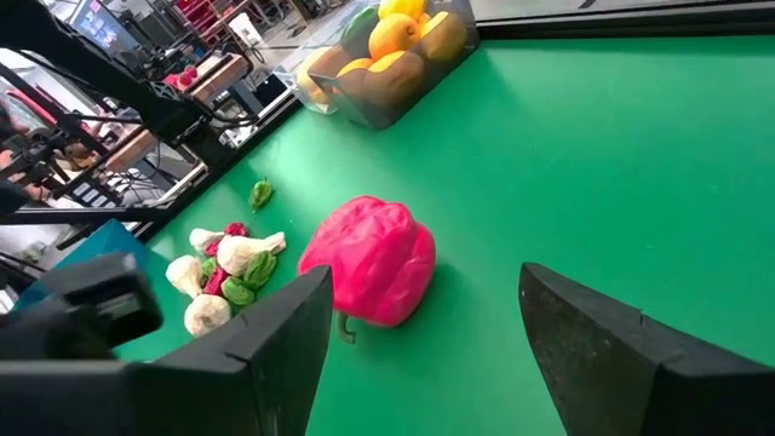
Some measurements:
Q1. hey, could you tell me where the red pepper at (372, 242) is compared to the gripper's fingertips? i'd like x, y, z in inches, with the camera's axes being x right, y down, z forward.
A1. -0.7, -0.1, 5.1

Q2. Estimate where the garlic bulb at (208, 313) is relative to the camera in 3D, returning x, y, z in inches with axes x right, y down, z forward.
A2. -6.5, 3.5, 14.4

